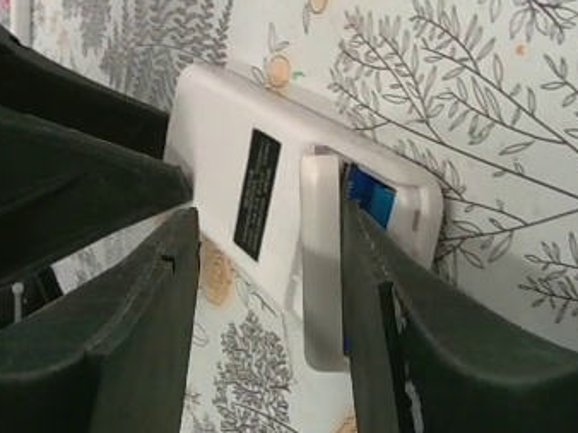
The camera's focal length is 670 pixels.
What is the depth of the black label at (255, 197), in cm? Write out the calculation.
Real size: about 3.6 cm
Endpoints: (246, 250), (267, 136)
Apparent size = sqrt((267 - 246)^2 + (250 - 136)^2) = 116 px
Depth = focal length * real size / apparent size = 670 * 3.6 / 116 = 20.8 cm
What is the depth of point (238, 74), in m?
0.249
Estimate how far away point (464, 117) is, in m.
0.157
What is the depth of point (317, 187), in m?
0.173
